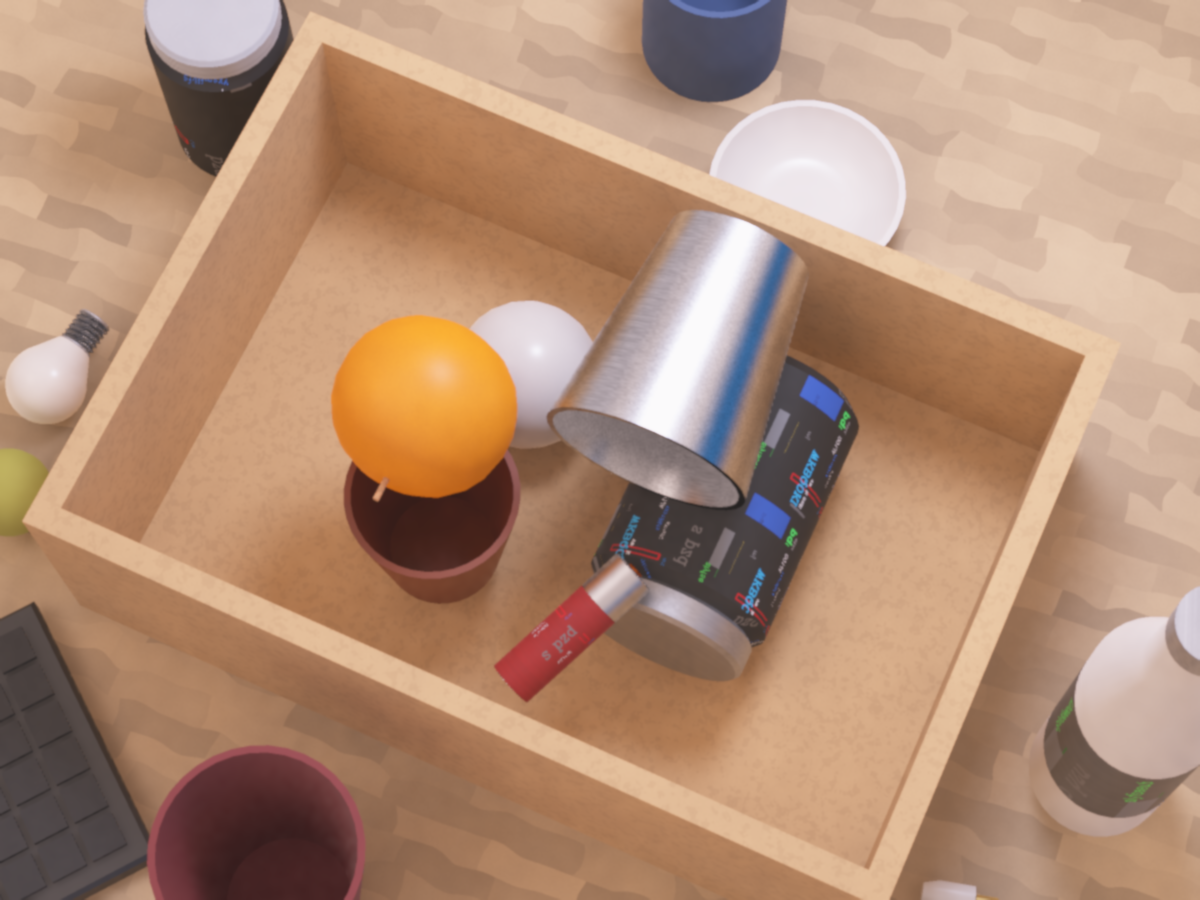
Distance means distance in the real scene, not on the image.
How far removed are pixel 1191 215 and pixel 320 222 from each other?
1.369 feet

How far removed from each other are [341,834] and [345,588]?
5.23 inches

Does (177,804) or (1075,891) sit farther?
(1075,891)

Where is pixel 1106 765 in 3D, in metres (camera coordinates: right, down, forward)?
(0.201, 0.125, 0.992)

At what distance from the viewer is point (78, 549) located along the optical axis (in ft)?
3.347

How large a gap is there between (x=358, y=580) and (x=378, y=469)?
0.122m

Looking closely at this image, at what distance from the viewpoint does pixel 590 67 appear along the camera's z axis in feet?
4.020

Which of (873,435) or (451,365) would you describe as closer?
(451,365)

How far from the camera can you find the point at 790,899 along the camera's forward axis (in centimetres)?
102.7

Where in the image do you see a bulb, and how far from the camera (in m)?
[55, 372], 1.133 m

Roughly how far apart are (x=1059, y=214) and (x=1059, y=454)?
207mm

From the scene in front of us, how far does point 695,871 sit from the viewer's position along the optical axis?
1.061 m

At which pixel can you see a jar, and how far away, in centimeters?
(734, 552), 105.3 centimeters

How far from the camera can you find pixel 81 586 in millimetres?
1089

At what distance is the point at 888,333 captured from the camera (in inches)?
43.67

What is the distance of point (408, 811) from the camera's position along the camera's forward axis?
1099 mm

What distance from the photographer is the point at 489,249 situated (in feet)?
3.899

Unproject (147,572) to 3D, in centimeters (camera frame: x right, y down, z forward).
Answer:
(-18.3, 5.0, 101.1)

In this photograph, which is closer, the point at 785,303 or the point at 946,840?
the point at 785,303
